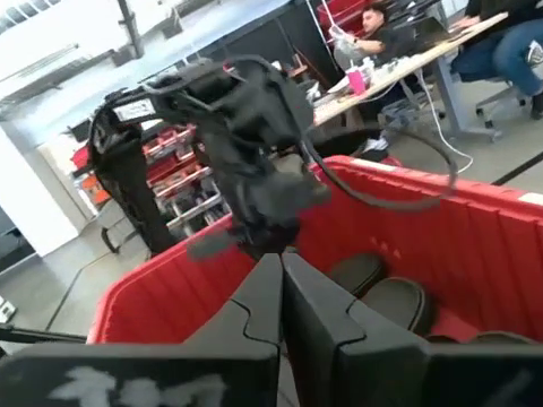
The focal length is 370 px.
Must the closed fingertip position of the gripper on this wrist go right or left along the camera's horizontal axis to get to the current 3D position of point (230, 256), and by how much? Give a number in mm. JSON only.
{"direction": "left", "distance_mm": 72}

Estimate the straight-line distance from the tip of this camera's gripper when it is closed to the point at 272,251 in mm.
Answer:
315

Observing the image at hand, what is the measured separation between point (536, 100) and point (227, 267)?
3.03 m

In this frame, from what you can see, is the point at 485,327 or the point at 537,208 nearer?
the point at 537,208

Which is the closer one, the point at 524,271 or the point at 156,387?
the point at 156,387

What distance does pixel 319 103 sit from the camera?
265.7 cm

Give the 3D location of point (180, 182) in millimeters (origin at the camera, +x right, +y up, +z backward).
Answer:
(-577, 132, -2264)

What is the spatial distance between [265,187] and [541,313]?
27.0cm

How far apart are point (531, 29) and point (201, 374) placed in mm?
3262

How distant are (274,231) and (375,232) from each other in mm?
217

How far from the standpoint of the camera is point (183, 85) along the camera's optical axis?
37.2 cm

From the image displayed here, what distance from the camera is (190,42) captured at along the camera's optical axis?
4792 millimetres

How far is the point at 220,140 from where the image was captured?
39.5 centimetres

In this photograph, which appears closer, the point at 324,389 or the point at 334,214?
the point at 324,389

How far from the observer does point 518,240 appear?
0.31 m

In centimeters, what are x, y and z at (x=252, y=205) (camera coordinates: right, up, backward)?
(-2.1, -0.2, -39.5)

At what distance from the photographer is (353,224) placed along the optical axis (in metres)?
0.61

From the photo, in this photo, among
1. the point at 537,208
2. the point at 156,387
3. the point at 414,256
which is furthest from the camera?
the point at 414,256

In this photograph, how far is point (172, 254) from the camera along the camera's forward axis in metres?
0.57

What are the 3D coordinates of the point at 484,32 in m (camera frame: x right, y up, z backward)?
(1.515, 1.224, -2.718)

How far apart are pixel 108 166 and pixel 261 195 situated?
30.9cm

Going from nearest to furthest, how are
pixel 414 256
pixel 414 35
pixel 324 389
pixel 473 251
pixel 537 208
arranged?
pixel 324 389 < pixel 537 208 < pixel 473 251 < pixel 414 256 < pixel 414 35

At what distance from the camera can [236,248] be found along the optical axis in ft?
1.99

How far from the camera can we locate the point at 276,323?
2.51 inches

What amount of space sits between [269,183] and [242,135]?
0.189 ft

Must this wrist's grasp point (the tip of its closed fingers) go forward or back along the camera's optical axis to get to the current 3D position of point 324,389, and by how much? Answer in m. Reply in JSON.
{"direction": "back", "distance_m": 0.043}

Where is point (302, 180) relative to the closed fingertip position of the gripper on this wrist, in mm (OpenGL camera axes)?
(30, 43, -278)
